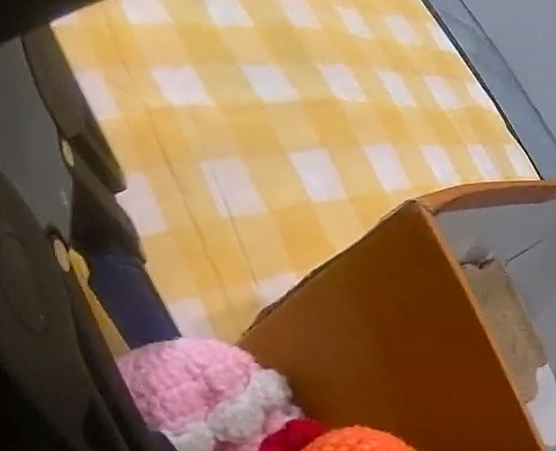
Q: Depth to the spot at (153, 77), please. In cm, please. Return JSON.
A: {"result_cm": 32.3}
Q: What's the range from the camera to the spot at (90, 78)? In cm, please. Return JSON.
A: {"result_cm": 30.0}
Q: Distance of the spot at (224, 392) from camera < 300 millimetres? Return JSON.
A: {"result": true}
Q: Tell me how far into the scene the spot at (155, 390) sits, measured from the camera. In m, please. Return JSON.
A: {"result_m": 0.203}
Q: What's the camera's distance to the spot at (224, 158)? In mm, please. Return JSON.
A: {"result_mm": 317}
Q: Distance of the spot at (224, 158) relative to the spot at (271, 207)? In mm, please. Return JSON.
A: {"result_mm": 34}
